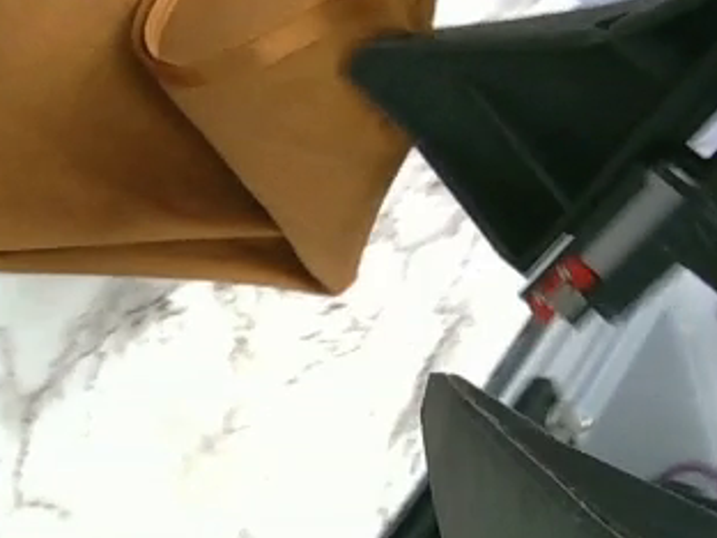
Question: Estimate depth: pixel <614, 231>.
Answer: 8.4 inches

Question: Camera distance of pixel <605, 118>?
Answer: 8.9 inches

Question: Of pixel <589, 286> and pixel <506, 437>, which sits deeper in the scene?
Answer: Pixel <589, 286>

Question: Does pixel <529, 224> lie farther from the camera than pixel <129, 387>? Return a boolean.
Answer: False

Question: Determine the distance from pixel <529, 224> to pixel <129, 387>.
Answer: 6.9 inches

